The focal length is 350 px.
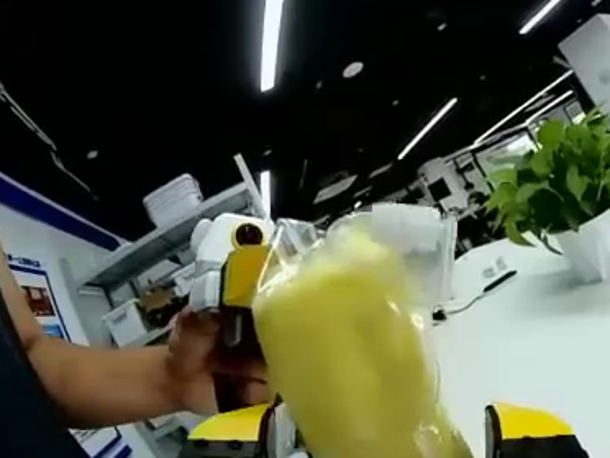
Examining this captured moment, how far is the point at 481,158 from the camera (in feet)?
15.957

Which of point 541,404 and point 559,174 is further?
point 559,174

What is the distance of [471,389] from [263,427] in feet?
1.654

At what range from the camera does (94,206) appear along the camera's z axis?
127.59 inches

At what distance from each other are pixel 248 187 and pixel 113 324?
1.238m

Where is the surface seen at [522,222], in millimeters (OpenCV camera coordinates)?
(419, -20, 579)

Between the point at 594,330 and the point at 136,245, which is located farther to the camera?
the point at 136,245

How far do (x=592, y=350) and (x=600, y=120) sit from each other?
430 millimetres

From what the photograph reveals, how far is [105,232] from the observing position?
10.568ft

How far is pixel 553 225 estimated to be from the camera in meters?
0.521

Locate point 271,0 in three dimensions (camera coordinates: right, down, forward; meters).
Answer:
(-0.304, -1.489, 1.916)

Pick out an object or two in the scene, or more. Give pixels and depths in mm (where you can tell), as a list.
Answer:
- yellow silicone block (355, 380): 73 mm
- clear bag (404, 240)

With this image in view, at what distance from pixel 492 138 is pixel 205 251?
5646 mm

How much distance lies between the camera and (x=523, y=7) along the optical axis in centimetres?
289.4

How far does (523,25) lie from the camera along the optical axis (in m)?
3.114

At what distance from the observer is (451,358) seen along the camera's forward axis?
0.620 m

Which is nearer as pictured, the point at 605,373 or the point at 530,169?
the point at 605,373

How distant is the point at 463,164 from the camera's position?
5075 millimetres
